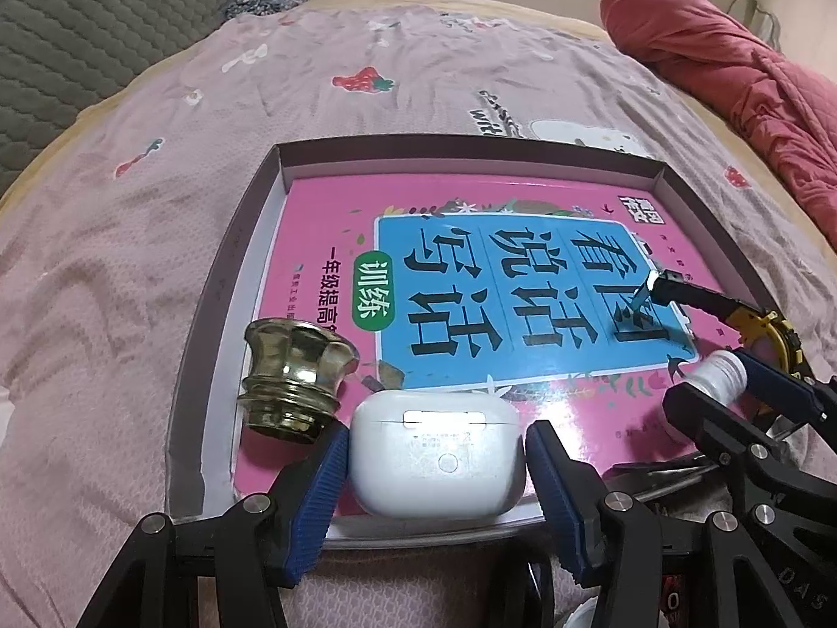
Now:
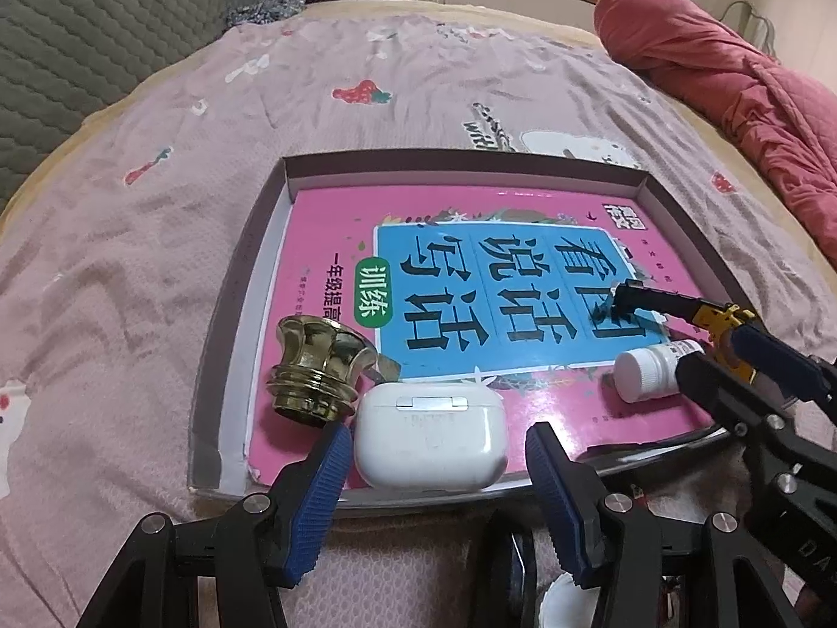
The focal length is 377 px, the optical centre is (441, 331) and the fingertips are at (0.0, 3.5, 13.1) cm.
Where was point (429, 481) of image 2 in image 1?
[436, 509]
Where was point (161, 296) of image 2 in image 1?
[144, 296]
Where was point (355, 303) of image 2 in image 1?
[353, 302]
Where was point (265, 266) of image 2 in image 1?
[255, 262]
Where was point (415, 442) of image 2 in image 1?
[420, 463]
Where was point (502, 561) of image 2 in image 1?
[516, 587]
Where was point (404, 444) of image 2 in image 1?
[408, 465]
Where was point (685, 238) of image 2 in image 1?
[705, 233]
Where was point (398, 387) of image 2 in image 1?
[401, 397]
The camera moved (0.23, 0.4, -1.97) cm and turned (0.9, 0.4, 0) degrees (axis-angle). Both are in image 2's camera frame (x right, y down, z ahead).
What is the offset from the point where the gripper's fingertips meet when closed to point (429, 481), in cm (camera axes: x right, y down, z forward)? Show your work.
Match in image 1: (436, 509)
Lens distortion: too large to triangulate
Depth: about 12.6 cm
Right of the camera: about -0.5 cm
Down from the camera: about 5.3 cm
From the fingertips = (right, down, depth) - fingertips = (-0.5, 5.3, 12.6) - (0.0, 3.5, 13.1) = (-0.5, 1.8, -0.5) cm
Between the fingers? maybe
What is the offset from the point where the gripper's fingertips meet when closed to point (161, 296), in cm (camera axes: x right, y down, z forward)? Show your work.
Match in image 1: (144, 296)
Lens distortion: too large to triangulate
Depth: about 18.3 cm
Right of the camera: about -17.2 cm
Down from the camera: about -2.1 cm
From the fingertips = (right, down, depth) - fingertips = (-17.2, -2.1, 18.3) - (0.0, 3.5, 13.1) = (-17.2, -5.6, 5.2) cm
Between the fingers? no
